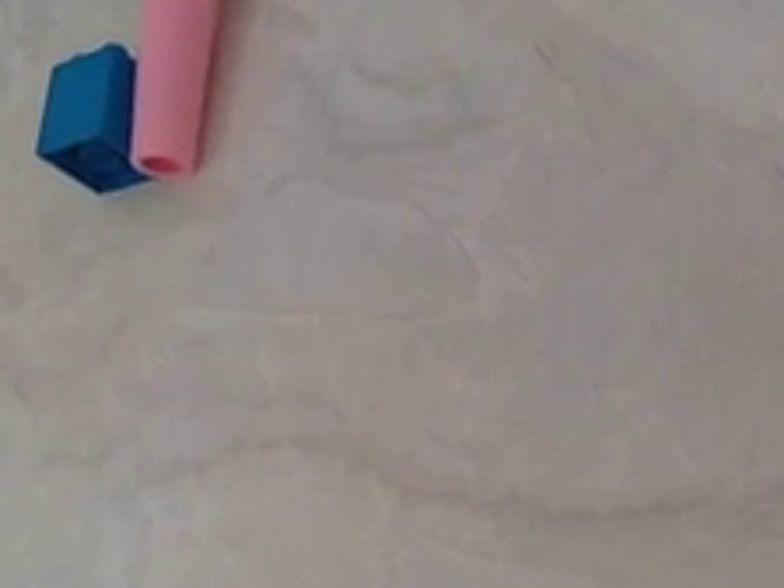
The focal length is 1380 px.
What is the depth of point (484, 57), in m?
0.448
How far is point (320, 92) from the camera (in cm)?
48.1
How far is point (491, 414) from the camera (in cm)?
40.2
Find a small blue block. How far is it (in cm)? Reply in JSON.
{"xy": [92, 117], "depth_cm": 48.4}
